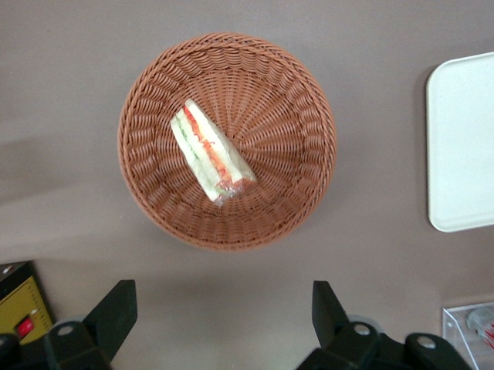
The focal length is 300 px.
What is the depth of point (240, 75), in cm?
41.4
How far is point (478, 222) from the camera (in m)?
0.488
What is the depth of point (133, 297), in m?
0.145
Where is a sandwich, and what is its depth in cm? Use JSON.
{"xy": [212, 151], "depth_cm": 35.8}
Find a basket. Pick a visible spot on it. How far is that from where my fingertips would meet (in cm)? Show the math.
Where the fingertips would meet: at (226, 284), depth ≈ 16.3 cm
Basket: at (301, 170), depth ≈ 44.7 cm
Ahead = object depth - fingertip depth = 44.7 - 16.3 = 28.4 cm
Right of the fingertips ≈ 9.0 cm
Down from the fingertips ≈ -8.0 cm
Distance = √(ahead² + right² + down²) = √(28.4² + 9.0² + (-8.0)²) = 30.8 cm
